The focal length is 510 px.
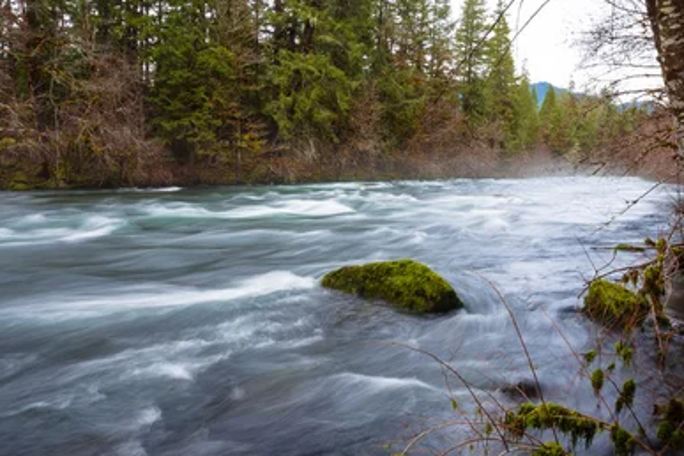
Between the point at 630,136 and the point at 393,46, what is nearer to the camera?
the point at 630,136

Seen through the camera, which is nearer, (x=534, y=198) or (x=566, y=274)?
(x=566, y=274)

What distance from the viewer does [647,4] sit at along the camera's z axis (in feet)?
11.2

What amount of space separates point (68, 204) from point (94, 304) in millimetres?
10693

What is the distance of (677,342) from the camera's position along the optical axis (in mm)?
4292

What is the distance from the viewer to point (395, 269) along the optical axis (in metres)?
6.54

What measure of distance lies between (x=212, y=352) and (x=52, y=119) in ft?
56.2

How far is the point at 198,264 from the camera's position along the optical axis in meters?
9.68

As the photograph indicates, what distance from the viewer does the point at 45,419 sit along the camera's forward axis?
4152 mm

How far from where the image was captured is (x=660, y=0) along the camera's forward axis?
314cm

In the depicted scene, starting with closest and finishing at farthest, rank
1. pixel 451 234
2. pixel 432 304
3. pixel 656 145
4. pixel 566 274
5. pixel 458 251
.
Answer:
pixel 656 145, pixel 432 304, pixel 566 274, pixel 458 251, pixel 451 234

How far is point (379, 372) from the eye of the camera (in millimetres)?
4792

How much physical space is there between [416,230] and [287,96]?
14595mm

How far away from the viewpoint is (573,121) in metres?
5.43

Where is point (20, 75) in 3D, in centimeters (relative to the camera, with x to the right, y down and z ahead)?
(-1054, -506, 1859)

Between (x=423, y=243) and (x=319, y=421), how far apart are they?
7.61 m

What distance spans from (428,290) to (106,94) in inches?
665

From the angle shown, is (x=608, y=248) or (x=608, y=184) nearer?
(x=608, y=248)

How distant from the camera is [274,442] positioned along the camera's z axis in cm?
375

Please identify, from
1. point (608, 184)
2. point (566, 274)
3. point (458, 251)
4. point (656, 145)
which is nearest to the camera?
point (656, 145)

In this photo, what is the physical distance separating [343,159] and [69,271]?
66.4ft

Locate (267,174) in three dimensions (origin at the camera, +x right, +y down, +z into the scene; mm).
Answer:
(-3464, -2598, 25461)

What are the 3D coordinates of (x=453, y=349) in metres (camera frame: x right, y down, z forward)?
(1.18, 1.27, 5.20)
